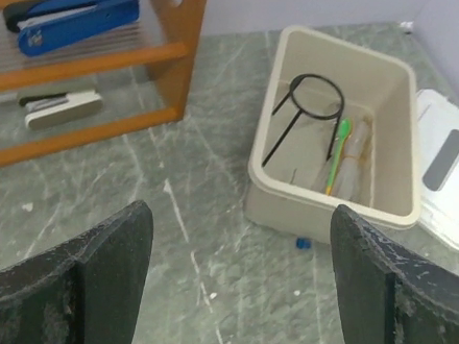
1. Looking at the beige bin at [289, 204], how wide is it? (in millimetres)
Roughly 217 mm
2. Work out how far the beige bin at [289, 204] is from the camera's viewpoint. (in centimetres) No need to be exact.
Roughly 55 cm
